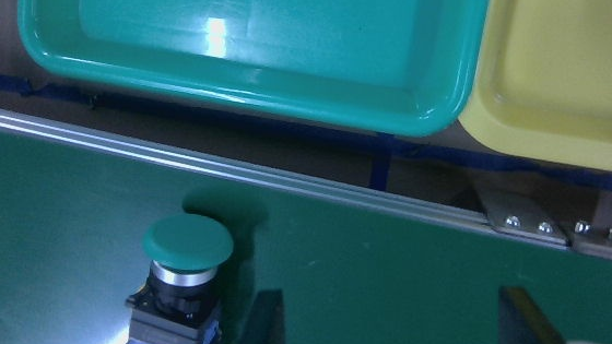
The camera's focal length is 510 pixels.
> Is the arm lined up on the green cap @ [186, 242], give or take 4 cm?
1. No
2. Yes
1
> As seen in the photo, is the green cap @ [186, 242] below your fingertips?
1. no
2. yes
1
